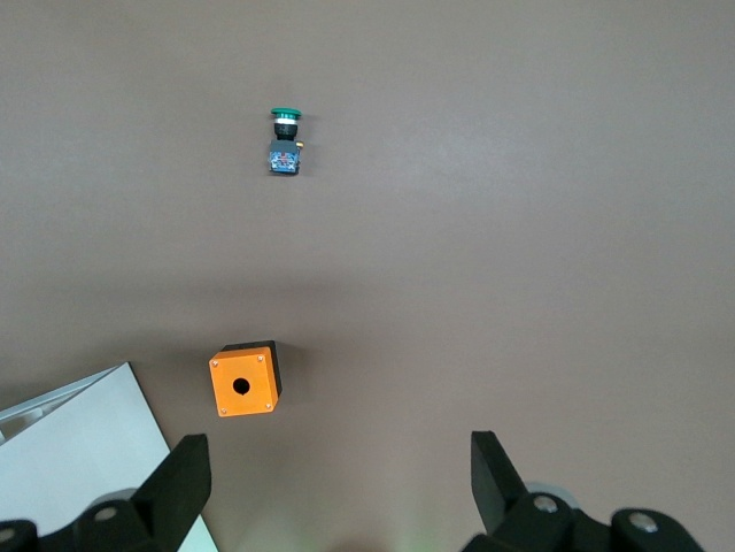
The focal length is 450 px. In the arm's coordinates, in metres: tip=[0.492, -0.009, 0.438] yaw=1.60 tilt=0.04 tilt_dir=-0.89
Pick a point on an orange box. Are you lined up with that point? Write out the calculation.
Orange box: pixel (246, 376)
Where the gripper would land: (369, 275)
Error right in the picture: about -0.158 m
Error up in the picture: about -0.119 m
Picture right, in the arm's axes = (cos(yaw), sin(yaw)) = (cos(1.60), sin(1.60)) = (-0.029, 1.000)
Picture up, in the arm's axes = (-sin(yaw), cos(yaw)) = (-1.000, -0.029)
Move = error right * picture right + error up * picture up = -0.158 * (-0.029, 1.000) + (-0.119) * (-1.000, -0.029) = (0.124, -0.155) m
New position = tip + move = (0.492, -0.009) + (0.124, -0.155) = (0.616, -0.164) m
Length of the move = sqrt(0.124^2 + (-0.155)^2) = 0.198 m
Lined up (within 0.02 m)? 0.198 >= 0.02, so no
